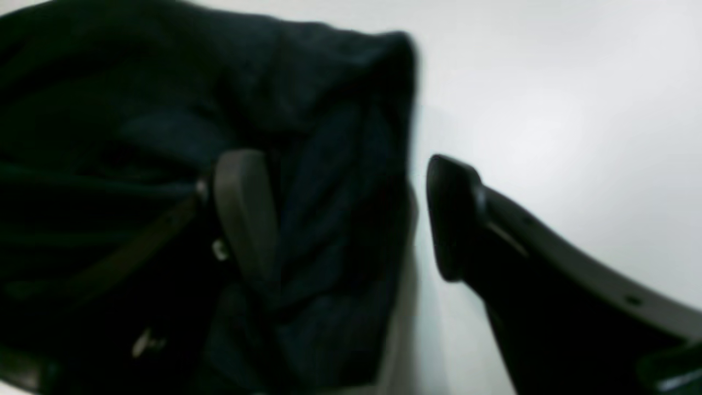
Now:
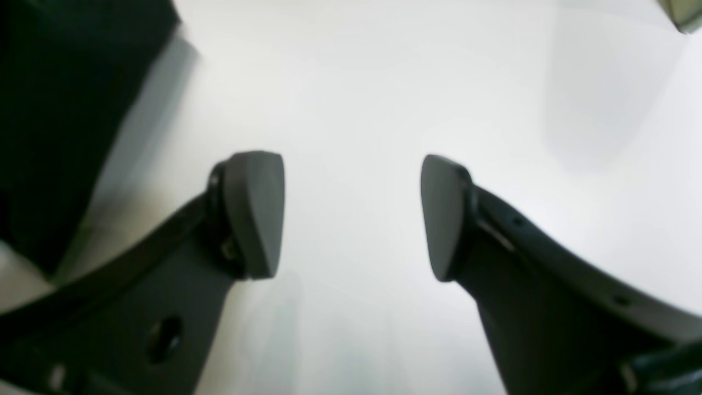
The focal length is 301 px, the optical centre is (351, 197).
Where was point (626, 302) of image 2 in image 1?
on the gripper
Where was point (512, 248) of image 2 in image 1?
on the gripper
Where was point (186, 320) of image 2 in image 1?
on the gripper
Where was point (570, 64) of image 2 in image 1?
out of view
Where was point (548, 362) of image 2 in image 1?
on the gripper
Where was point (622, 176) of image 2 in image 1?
out of view
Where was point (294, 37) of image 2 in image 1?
out of view
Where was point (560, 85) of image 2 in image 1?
out of view
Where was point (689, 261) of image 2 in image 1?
out of view
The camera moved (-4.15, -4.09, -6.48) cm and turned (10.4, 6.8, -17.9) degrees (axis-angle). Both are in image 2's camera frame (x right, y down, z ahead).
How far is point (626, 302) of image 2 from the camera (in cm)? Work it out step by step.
Same point in image 1: it moves with the camera, so can't triangulate
Depth by eye: about 5.0 cm
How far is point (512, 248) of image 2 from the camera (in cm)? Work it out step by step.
Same point in image 1: it moves with the camera, so can't triangulate
Depth by eye: about 6.7 cm
